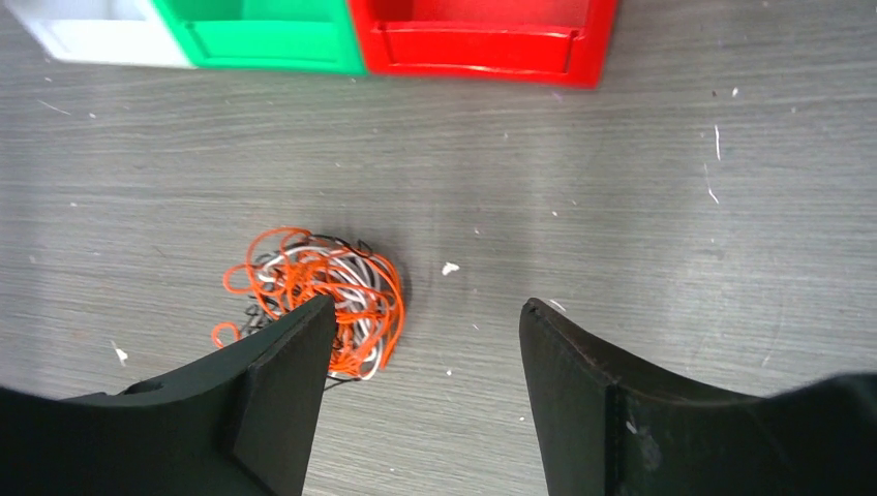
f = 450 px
<question>If the camera turned toward the green rectangular plastic bin seen at (294, 35) and badly overshot, from which edge of the view would the green rectangular plastic bin seen at (294, 35) leave, right or left?
(a) right
(b) left</question>
<answer>a</answer>
<question>If you read the photo like a line of Hebrew text, does the white rectangular plastic bin seen at (92, 31) come after or before the middle?
(a) before
(b) after</question>
<answer>b</answer>
<question>Taking max over x of the image's centre point and the white rectangular plastic bin seen at (92, 31), which would be picked, the centre or the object?
(a) the centre
(b) the object</question>
<answer>a</answer>
